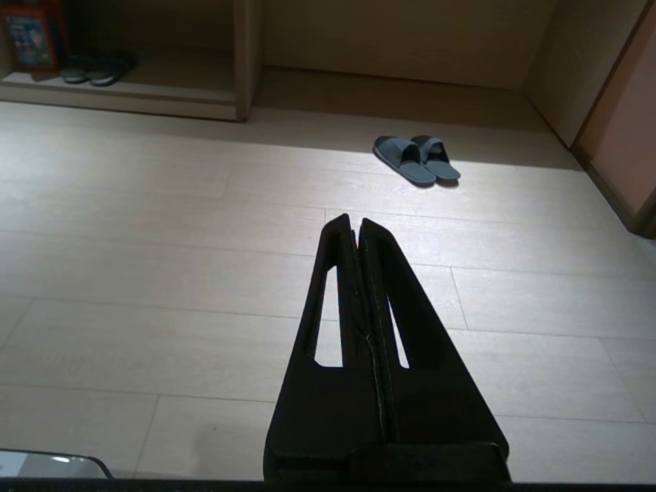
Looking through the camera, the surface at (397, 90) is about 1871 mm away.
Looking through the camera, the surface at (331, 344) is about 857 mm away.
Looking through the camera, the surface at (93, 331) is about 852 mm away.
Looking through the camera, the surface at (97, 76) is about 1472 mm away.
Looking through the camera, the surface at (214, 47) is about 1833 mm away.
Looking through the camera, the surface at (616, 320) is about 1027 mm away.
